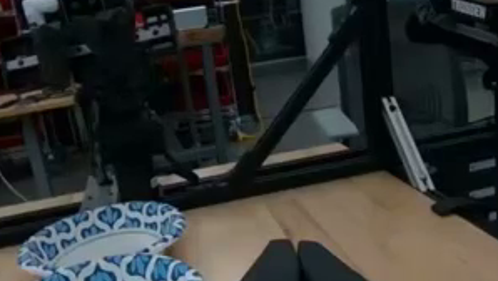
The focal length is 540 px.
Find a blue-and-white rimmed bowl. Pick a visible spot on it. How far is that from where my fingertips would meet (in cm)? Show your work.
Where the fingertips would meet: pixel (310, 268), depth ≈ 11.0 cm
Blue-and-white rimmed bowl: pixel (127, 228), depth ≈ 66.2 cm
Ahead = object depth - fingertip depth = 66.2 - 11.0 = 55.2 cm
Right of the fingertips ≈ -17.2 cm
Down from the fingertips ≈ 4.7 cm
Total distance = sqrt(ahead^2 + right^2 + down^2) = sqrt(55.2^2 + (-17.2)^2 + 4.7^2) = 58.0 cm
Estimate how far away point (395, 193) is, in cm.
72.7
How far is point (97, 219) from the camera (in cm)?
67.0
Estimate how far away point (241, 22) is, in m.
4.025
